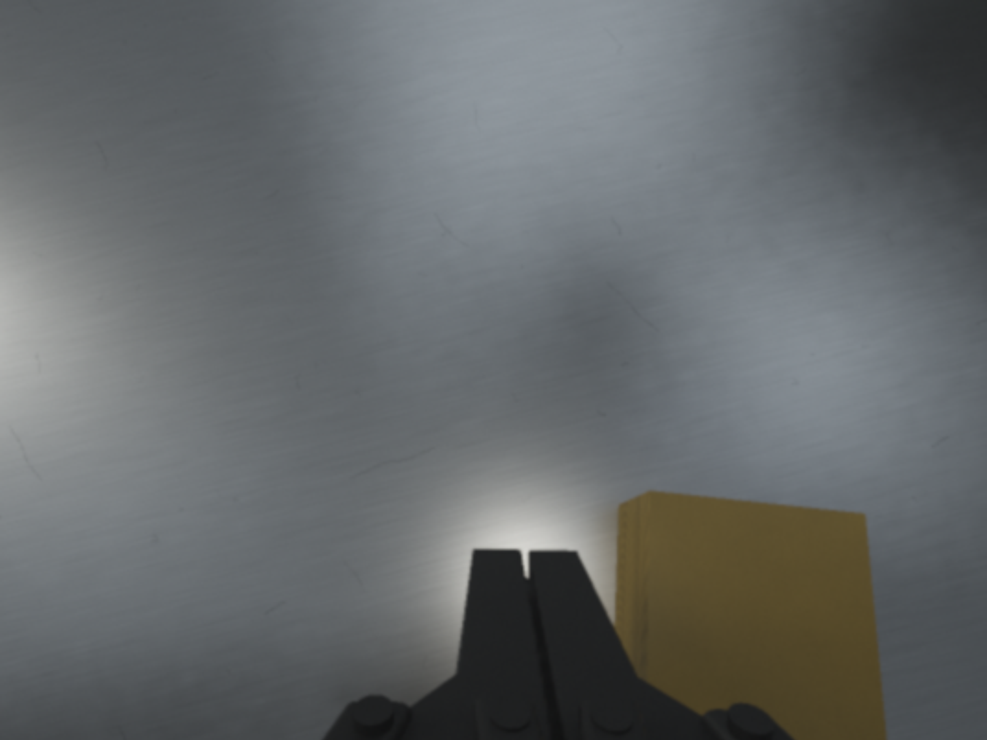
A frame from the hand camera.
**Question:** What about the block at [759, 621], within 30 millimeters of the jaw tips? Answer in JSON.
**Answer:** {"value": false}

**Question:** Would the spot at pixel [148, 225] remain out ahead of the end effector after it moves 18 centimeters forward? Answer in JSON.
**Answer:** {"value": false}

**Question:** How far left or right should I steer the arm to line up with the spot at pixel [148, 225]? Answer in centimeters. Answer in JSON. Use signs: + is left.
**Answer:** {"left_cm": 11}

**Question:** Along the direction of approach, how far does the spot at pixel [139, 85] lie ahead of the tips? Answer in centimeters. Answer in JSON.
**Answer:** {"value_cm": 11}

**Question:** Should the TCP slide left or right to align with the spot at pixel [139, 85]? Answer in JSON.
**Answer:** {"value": "left"}

